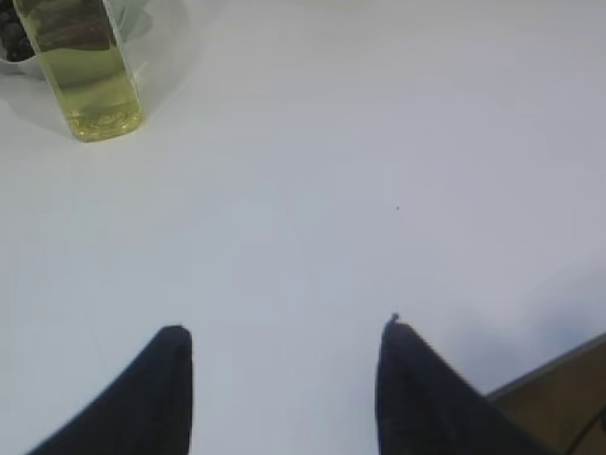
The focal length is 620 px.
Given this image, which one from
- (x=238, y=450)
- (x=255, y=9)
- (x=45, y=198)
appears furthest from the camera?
(x=255, y=9)

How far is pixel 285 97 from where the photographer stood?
52.8cm

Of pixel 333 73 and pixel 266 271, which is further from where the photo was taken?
pixel 333 73

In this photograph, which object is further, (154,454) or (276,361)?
(276,361)

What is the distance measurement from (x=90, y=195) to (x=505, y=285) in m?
0.30

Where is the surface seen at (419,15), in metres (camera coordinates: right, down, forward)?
(0.110, -0.199, 0.589)

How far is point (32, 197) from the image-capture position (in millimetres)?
471

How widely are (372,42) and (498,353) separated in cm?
31.0

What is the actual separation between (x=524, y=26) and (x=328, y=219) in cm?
28.2

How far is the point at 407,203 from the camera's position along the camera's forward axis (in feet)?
1.49

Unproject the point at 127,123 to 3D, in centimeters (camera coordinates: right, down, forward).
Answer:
(-14.3, -8.5, 50.2)

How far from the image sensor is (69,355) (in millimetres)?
391

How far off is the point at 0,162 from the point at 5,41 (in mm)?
119

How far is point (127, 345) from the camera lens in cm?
39.3

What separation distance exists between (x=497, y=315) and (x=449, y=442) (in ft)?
1.10

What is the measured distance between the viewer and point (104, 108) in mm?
482

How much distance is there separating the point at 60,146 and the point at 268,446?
30.0 centimetres

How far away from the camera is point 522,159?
473 millimetres

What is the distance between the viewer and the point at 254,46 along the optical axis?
57.3cm

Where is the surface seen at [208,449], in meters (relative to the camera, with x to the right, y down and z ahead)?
(-0.053, 0.124, 0.354)

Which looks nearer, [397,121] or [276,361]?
[276,361]

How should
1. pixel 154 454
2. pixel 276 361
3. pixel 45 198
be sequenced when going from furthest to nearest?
pixel 45 198, pixel 276 361, pixel 154 454

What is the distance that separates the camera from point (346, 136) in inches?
19.53
